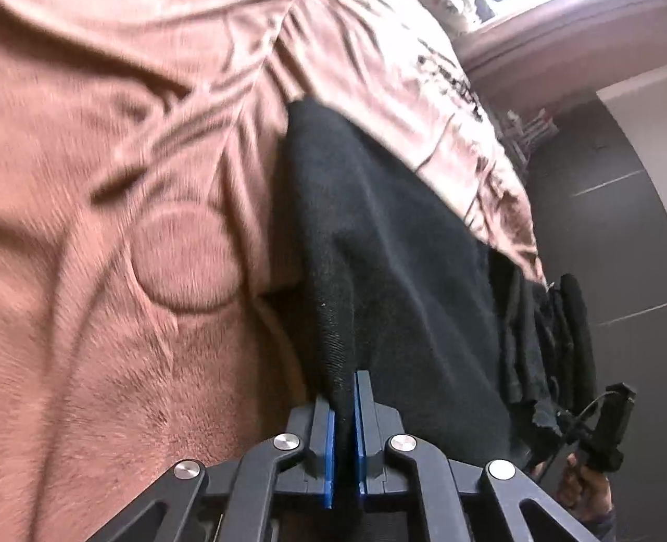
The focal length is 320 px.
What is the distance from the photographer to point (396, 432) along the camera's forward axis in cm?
7.9

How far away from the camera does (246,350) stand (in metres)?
0.14

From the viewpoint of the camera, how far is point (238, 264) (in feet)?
0.50

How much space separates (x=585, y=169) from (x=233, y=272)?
1.97 m

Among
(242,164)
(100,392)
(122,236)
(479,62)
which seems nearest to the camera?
(100,392)

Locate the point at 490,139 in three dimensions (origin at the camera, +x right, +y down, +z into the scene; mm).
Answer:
(364, -314, 647)

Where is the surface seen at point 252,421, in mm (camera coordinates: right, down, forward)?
(-37, 67, 130)

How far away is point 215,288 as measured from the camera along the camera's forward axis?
13.9cm

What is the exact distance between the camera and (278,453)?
6.8 centimetres

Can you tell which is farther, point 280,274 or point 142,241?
point 280,274

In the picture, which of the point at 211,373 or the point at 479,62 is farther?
the point at 479,62

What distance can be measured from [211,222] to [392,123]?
26.7 centimetres

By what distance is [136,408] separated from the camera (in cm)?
9.6

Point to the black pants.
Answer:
[380,267]

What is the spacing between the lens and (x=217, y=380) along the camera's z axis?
0.13 metres

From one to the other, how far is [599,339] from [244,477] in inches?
68.27

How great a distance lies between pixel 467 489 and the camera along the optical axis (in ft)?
0.18

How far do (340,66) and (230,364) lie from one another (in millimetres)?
312

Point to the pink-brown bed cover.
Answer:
(77,194)
